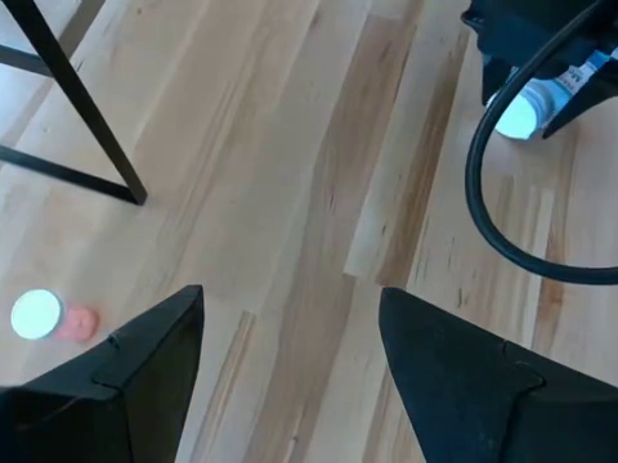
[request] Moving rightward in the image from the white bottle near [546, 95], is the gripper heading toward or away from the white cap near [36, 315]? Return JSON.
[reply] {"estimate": "away from"}
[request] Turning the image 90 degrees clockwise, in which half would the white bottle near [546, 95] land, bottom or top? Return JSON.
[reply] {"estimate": "bottom"}
